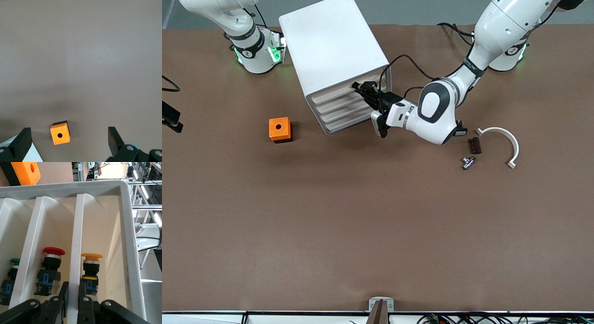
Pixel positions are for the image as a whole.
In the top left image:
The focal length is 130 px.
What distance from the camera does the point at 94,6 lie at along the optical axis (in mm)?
575

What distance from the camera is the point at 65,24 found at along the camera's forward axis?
0.584 meters

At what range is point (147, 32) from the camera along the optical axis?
58.7cm

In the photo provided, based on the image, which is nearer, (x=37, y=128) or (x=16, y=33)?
(x=16, y=33)

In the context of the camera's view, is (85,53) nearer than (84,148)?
Yes

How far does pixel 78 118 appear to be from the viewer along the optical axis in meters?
0.632

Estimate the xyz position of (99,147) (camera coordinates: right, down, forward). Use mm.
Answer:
(93, 331, 649)

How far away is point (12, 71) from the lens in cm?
60.7

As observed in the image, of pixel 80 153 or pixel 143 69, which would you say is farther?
pixel 80 153

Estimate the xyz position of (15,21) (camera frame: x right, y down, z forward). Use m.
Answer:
(-0.296, -0.272, 0.582)

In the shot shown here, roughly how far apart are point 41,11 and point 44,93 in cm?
37.0

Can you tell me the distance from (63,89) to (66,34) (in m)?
0.257

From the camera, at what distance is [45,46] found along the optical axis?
595 mm

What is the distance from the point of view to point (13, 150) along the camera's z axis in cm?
11.1

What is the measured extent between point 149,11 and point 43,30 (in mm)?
478

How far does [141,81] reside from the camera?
0.612 m

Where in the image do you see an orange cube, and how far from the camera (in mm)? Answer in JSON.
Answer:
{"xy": [60, 134], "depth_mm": 582}

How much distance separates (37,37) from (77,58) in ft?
0.666
